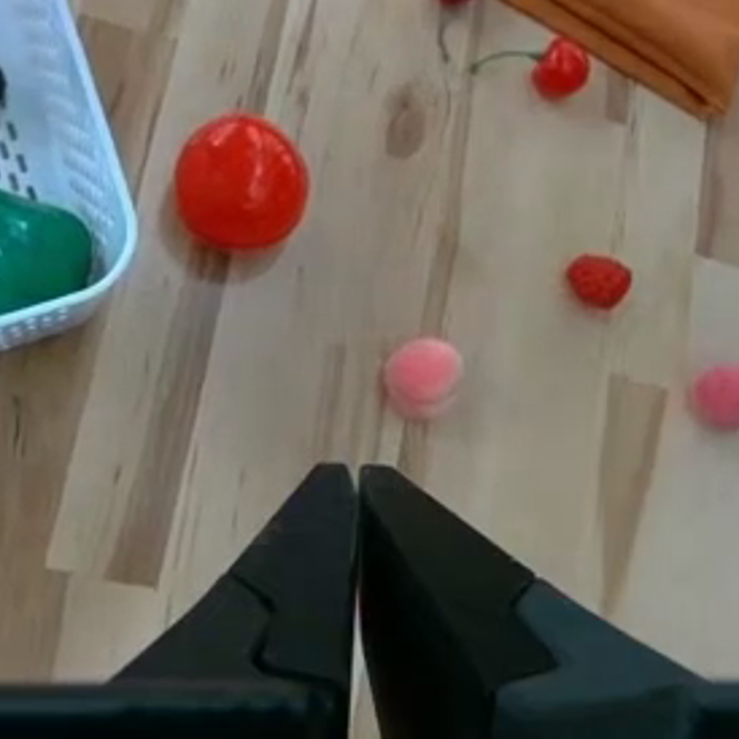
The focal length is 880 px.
[INFO] the small pink ball seen at column 729, row 389 distance from lens (cm): 39.5
[INFO] depth to the red ball seen at column 238, row 165 (cm): 34.1
[INFO] the red ball seen at column 238, row 165 aperture needed (cm): 5.3
